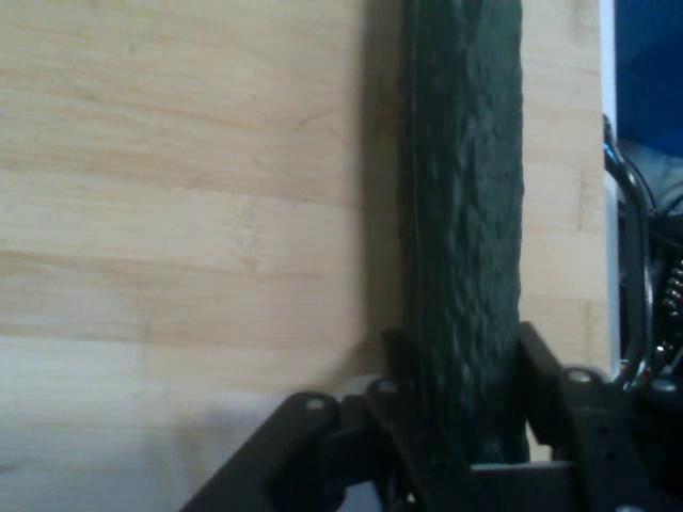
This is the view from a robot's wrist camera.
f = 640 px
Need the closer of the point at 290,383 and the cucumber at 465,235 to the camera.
The cucumber at 465,235 is closer.
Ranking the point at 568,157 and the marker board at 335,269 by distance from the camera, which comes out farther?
The camera can't see the marker board from here.
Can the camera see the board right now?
Yes.
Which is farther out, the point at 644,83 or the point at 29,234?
The point at 644,83 is the more distant one.
